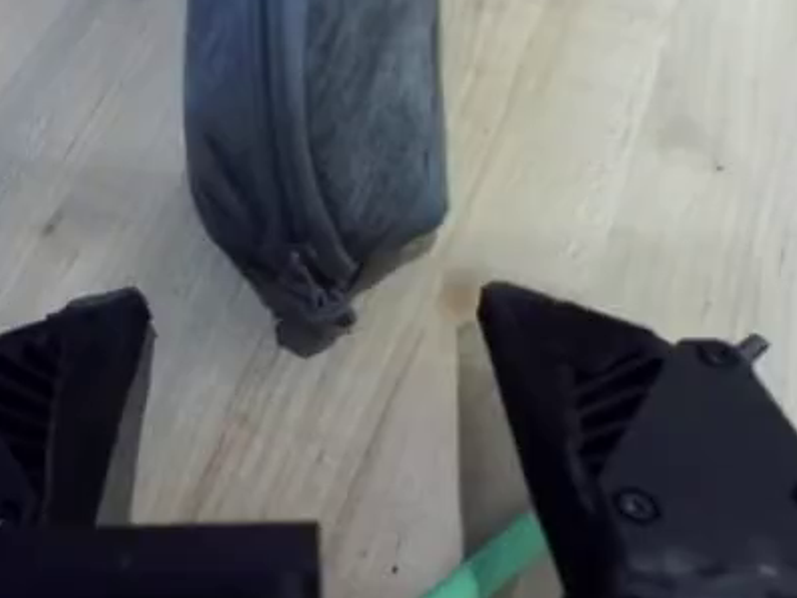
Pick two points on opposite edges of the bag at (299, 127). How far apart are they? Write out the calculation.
True size ≈ 7.3 cm
Edges: (186, 133), (444, 121)
Size in the image = √((444 − 186)² + (133 − 121)²) = 258 px
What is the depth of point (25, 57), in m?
0.25
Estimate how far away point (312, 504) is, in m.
0.21
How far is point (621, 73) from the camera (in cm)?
26.7
